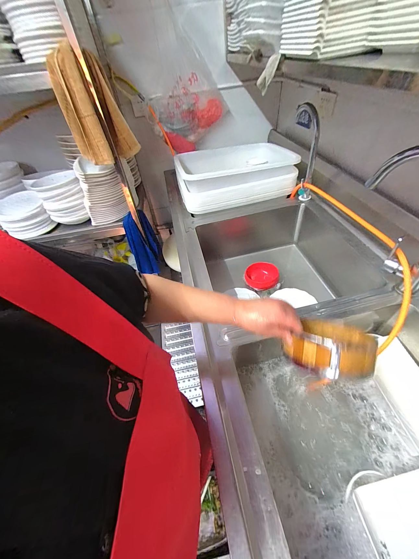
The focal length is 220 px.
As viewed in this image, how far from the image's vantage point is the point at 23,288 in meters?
0.179

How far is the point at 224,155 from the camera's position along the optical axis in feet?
3.875

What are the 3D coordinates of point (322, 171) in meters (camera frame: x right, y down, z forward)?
(0.495, -0.472, 0.954)

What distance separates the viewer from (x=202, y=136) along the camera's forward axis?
50.06 inches

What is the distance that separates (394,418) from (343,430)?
13.3 cm

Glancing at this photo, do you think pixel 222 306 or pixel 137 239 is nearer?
pixel 222 306

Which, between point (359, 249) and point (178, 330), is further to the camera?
point (359, 249)

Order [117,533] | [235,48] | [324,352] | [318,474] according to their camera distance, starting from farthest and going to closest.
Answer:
[235,48] > [318,474] > [324,352] > [117,533]

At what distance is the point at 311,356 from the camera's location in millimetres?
376

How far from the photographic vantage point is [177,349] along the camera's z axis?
1.770 feet

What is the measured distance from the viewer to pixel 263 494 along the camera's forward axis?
37.8cm

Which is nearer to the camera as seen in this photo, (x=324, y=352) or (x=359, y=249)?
(x=324, y=352)

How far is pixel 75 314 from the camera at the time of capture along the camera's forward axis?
0.207 m

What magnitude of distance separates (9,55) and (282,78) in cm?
117.5

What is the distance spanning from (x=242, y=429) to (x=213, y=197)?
0.841 metres

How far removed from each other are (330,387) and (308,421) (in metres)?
0.123

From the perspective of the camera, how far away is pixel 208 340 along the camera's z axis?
1.893 feet

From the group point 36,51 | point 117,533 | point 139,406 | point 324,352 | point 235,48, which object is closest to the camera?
point 117,533

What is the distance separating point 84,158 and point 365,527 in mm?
1294

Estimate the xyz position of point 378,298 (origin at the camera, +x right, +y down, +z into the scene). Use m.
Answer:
(0.470, 0.054, 0.607)

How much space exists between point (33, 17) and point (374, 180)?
1.031m

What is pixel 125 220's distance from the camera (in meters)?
1.038

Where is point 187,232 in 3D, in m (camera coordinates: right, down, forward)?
(-0.093, -0.199, 0.924)
